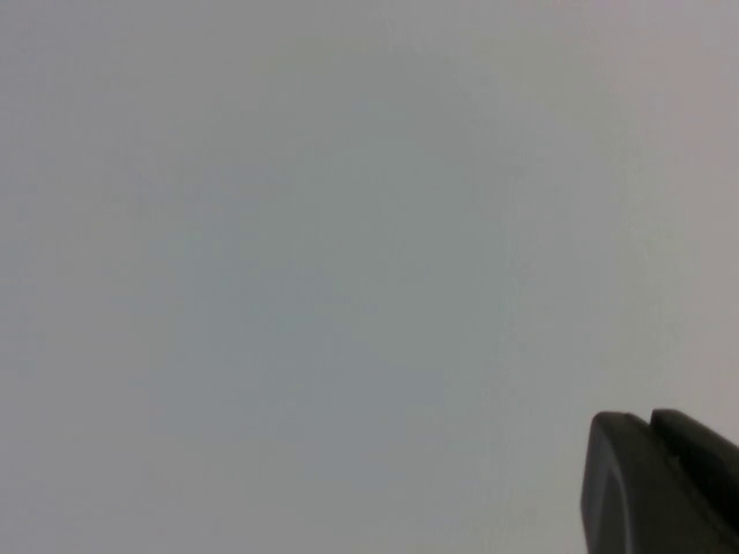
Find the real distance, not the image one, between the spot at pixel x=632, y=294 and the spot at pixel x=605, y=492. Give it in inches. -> 11.3 inches
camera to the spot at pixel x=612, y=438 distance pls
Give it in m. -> 0.100 metres
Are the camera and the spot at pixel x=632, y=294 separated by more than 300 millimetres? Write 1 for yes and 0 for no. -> 1
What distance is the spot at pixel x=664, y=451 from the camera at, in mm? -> 95 millimetres
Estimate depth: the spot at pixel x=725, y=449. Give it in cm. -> 9.6 centimetres
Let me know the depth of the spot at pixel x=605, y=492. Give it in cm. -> 10.1 centimetres
